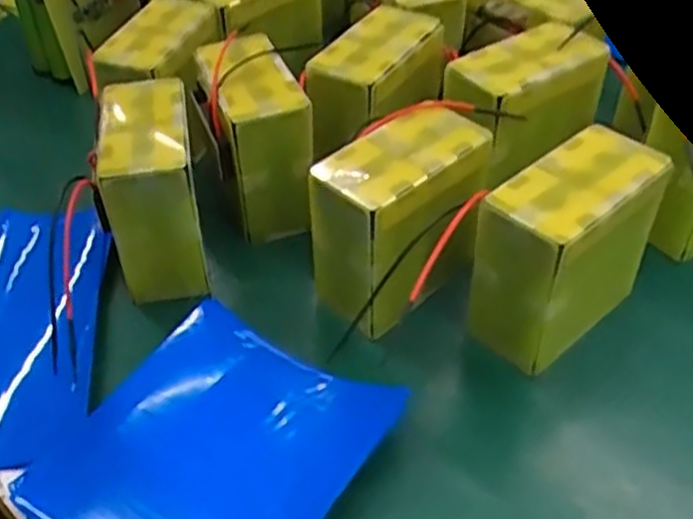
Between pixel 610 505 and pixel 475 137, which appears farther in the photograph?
pixel 475 137

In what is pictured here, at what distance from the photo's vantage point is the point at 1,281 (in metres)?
0.73

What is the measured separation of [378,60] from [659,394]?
14.97 inches

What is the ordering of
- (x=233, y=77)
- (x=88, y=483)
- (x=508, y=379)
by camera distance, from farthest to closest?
(x=233, y=77) → (x=508, y=379) → (x=88, y=483)

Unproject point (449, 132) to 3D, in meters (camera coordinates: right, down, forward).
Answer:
(0.083, -0.103, 0.637)

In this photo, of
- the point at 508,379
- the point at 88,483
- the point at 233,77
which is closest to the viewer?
the point at 88,483

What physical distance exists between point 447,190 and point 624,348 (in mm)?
208

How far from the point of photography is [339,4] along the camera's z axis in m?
1.03

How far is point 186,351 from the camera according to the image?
0.58m

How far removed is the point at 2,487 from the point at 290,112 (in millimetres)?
375

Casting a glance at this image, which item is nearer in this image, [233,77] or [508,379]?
[508,379]

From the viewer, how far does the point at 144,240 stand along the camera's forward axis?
0.66 meters

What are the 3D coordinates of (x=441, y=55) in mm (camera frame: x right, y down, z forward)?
(94, -204, 786)

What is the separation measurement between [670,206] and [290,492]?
1.343ft

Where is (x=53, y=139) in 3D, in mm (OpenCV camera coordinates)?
(-385, -158, 1008)

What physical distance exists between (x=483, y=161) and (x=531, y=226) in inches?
4.00

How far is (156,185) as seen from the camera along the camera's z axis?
0.62 metres

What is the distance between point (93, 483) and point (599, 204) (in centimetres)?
41.1

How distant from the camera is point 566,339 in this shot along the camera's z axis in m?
0.65

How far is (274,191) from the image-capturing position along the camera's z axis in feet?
2.37

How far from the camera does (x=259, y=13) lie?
2.790 feet

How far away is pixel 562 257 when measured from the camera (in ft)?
1.81
